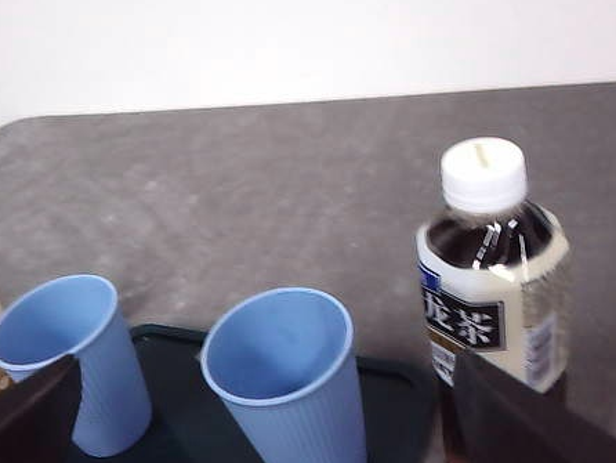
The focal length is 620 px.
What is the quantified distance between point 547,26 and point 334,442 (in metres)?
0.518

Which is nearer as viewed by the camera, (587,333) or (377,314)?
(587,333)

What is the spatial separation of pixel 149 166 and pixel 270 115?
6.68 inches

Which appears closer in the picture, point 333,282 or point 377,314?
point 377,314

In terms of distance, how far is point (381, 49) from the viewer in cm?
73.6

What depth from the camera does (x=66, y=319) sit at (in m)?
0.427

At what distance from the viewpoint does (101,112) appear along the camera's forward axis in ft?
3.092

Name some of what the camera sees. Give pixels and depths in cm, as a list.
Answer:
- dark bottle (491, 324): 25.6 cm

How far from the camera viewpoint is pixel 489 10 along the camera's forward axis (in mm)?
671

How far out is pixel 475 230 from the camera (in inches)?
9.82

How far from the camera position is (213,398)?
0.448 metres

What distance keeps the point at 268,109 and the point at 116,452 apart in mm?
515

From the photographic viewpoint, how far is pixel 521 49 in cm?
68.7

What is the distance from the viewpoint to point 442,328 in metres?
0.276

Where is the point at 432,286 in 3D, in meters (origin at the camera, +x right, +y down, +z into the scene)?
(0.052, 0.023, 0.264)

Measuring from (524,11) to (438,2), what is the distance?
8.8 centimetres

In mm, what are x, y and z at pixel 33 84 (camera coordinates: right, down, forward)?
(-425, -228, 943)

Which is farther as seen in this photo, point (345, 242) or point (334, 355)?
point (345, 242)
